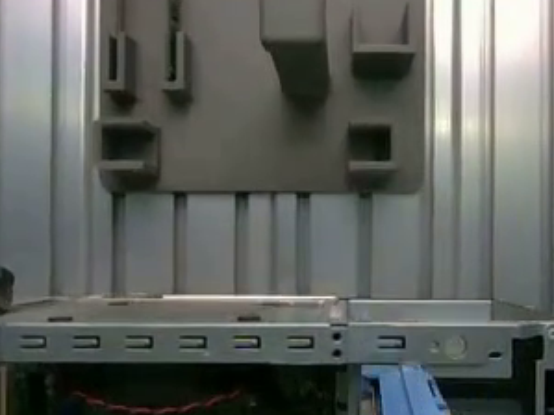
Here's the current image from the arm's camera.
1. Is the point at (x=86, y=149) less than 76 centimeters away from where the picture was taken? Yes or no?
yes
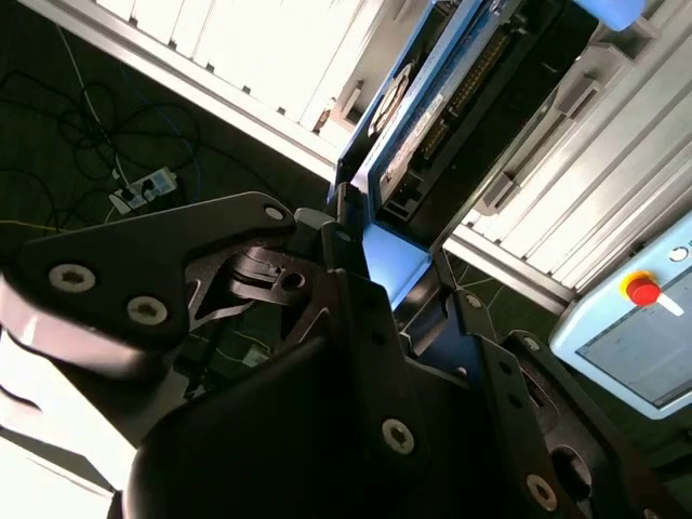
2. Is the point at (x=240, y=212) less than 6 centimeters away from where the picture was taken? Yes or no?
no
